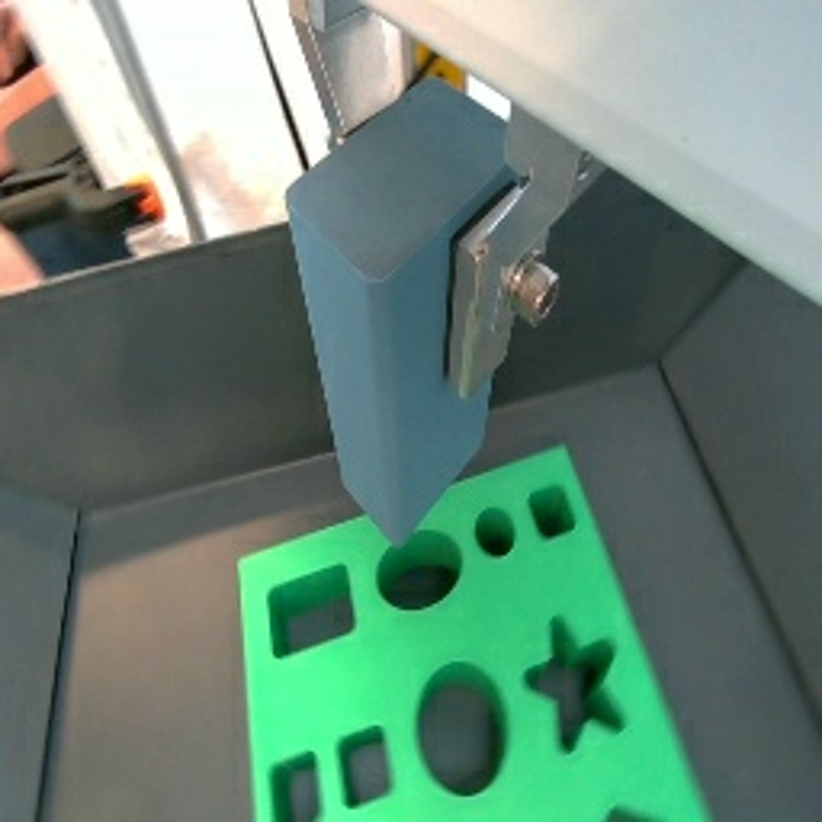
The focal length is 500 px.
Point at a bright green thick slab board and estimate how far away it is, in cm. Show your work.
Pixel: (534, 592)
Edges: (252, 765), (634, 632)
Size in pixels = √((634 - 252)² + (765 - 632)²) = 404 px
Real size ≈ 22.9 cm
Distance = focal length · real size / size in pixels = 500 · 22.9 / 404 = 28.3 cm
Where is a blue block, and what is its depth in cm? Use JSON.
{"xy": [374, 223], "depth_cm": 11.3}
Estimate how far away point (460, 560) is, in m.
0.33
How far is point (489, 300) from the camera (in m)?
0.12
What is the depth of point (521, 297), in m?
0.12
